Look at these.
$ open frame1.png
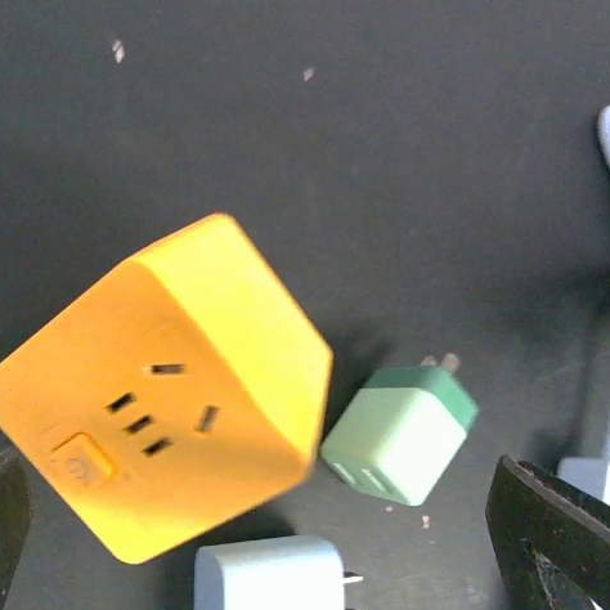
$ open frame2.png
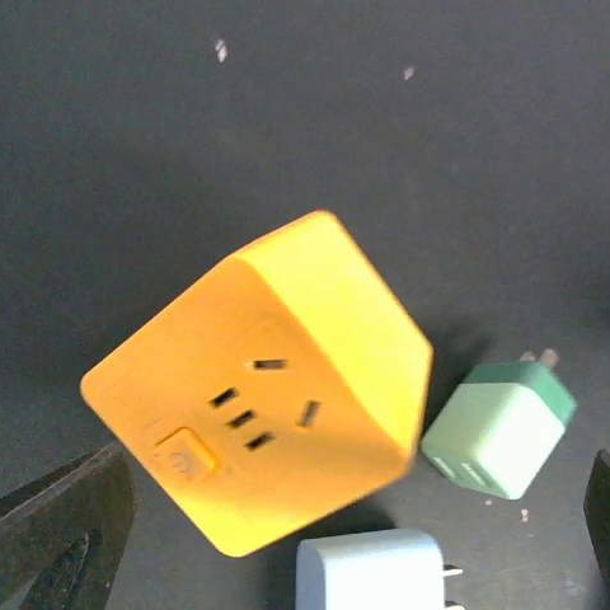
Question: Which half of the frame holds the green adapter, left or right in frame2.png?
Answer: right

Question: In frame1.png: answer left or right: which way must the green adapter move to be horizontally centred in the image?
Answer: left

